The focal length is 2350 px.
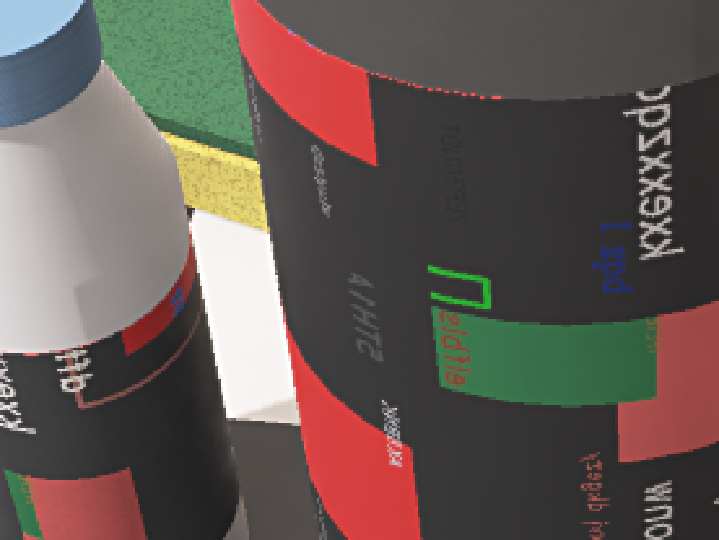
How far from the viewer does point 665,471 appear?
31.8 cm

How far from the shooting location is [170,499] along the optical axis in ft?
1.285

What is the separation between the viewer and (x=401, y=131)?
0.926 ft

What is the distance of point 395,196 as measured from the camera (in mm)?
291

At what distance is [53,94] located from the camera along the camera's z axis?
0.337 meters

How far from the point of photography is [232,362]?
1.513 feet

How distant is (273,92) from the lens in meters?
0.299
